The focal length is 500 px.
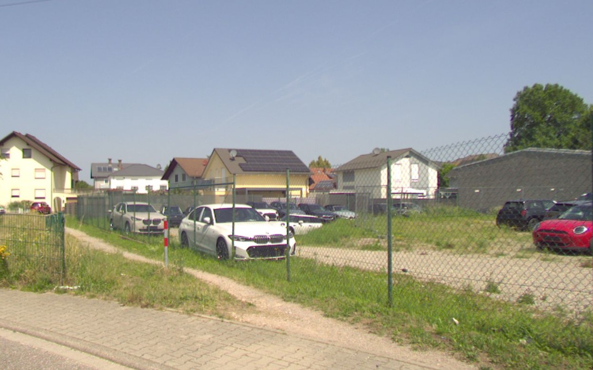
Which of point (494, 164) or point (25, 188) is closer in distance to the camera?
point (494, 164)

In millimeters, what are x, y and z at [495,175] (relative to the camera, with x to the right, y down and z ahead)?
(16386, -806, 44979)

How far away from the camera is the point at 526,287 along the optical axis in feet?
32.2

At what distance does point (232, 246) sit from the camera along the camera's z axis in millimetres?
11436

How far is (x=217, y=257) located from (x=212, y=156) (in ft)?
147

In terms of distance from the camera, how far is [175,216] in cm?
1418

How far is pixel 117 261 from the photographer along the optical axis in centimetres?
1240

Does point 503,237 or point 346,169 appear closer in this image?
point 503,237

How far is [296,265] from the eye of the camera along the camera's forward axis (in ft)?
35.8

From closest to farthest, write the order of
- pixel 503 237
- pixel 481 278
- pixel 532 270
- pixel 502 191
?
pixel 481 278
pixel 532 270
pixel 503 237
pixel 502 191

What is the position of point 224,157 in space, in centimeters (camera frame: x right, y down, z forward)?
(-792, -294, 5441)

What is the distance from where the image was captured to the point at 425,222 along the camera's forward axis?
29.6 m

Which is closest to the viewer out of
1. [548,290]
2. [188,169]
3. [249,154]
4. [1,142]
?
[548,290]

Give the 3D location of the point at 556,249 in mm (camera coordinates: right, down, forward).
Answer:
(7710, 1914, 16500)

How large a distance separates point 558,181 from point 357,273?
1363 inches

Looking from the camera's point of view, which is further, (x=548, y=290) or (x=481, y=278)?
(x=481, y=278)

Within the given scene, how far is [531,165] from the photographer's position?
42.3 metres

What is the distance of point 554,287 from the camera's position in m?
9.88

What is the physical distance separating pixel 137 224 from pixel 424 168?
48.1 metres

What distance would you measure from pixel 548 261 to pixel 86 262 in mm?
11825

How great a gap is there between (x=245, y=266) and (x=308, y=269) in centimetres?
128

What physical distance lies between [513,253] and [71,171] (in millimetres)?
68220

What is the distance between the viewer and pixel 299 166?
56.4 m
